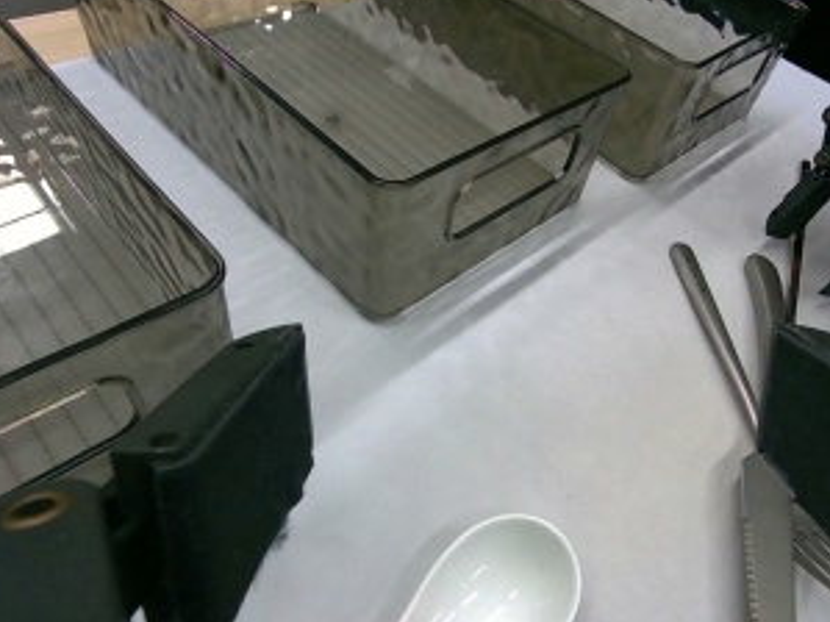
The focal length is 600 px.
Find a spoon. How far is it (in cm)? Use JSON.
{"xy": [498, 592], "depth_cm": 19.7}
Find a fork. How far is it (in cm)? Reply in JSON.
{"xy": [820, 556], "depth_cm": 22.3}
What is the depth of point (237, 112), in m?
0.246
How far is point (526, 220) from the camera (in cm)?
29.6
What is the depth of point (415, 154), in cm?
33.5
